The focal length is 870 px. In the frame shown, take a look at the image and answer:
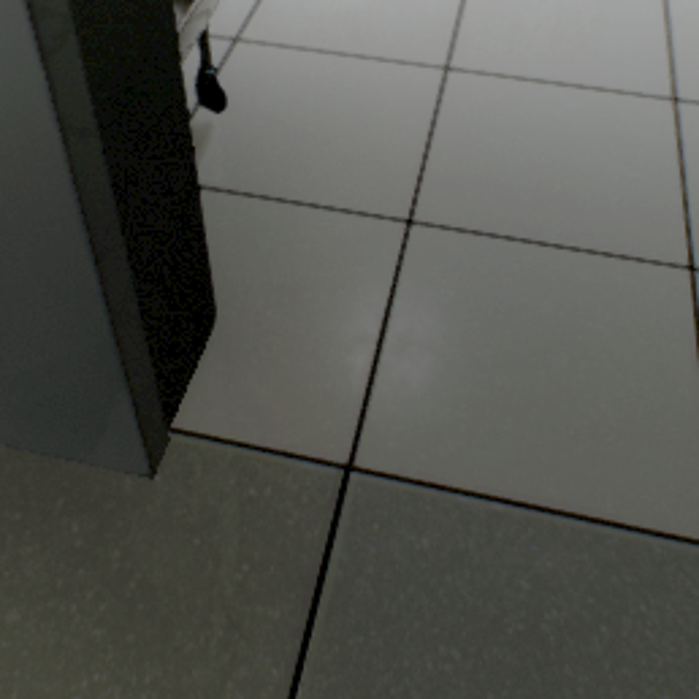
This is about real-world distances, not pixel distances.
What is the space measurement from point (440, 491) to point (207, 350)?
16.6 inches

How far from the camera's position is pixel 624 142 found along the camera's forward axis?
5.66 feet

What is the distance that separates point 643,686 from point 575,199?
0.83 m

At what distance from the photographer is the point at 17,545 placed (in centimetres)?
123

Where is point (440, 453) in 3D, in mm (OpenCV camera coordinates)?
(130, 135, 1310)

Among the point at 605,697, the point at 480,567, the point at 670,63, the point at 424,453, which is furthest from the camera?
the point at 670,63

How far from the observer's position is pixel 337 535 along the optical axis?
124cm

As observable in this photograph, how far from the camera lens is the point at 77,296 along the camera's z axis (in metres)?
0.98

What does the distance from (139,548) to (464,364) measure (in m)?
0.54

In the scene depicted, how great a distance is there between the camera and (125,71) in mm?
893

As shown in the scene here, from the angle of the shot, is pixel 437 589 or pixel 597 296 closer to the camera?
pixel 437 589

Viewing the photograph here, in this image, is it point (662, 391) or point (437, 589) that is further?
point (662, 391)

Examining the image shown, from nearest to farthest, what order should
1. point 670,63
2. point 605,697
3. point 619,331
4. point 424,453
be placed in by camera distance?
1. point 605,697
2. point 424,453
3. point 619,331
4. point 670,63

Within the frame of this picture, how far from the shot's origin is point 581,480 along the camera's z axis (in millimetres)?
1288

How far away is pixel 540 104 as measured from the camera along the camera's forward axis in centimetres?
180

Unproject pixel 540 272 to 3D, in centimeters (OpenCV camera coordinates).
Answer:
(33, -14, 151)

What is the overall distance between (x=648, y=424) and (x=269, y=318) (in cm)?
61

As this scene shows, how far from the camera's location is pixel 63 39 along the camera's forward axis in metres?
0.74

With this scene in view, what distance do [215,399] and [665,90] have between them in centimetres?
120

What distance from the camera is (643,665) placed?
3.77 feet

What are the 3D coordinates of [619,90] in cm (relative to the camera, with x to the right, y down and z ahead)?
(59, -57, 183)

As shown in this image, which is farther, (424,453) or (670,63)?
(670,63)

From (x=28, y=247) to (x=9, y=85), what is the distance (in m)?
0.22
